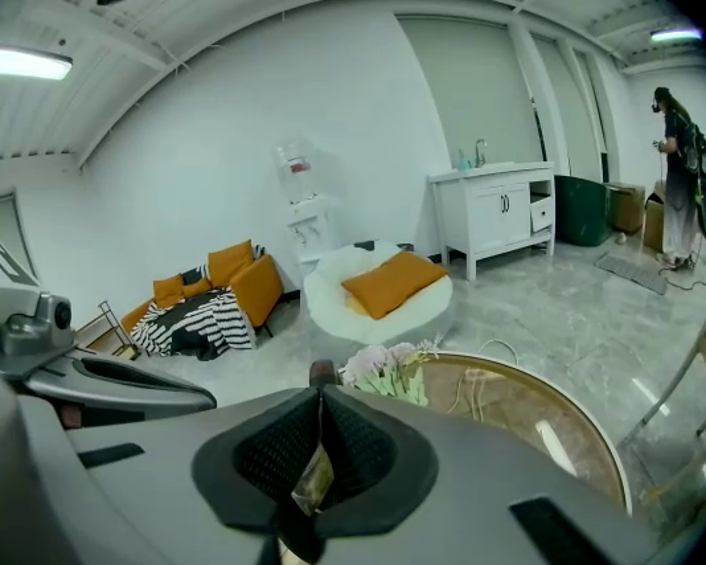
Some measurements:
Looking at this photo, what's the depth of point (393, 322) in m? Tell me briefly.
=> The distance between the lens and point (393, 322) is 0.94 m.
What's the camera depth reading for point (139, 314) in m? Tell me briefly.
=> The distance between the lens and point (139, 314) is 1.42 m.
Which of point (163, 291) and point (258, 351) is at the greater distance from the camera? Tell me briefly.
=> Ranking point (163, 291) and point (258, 351) by depth, the farther comes out as point (163, 291).
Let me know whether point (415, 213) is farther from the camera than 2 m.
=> no
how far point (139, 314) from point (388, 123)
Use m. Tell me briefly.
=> A straight line from point (139, 314) to point (388, 123) would be 3.03 m long.
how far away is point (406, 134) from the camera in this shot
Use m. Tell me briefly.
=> Point (406, 134) lies at roughly 1.39 m from the camera.
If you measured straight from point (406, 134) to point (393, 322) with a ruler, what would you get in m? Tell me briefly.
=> Point (406, 134) and point (393, 322) sit about 1.46 m from each other.
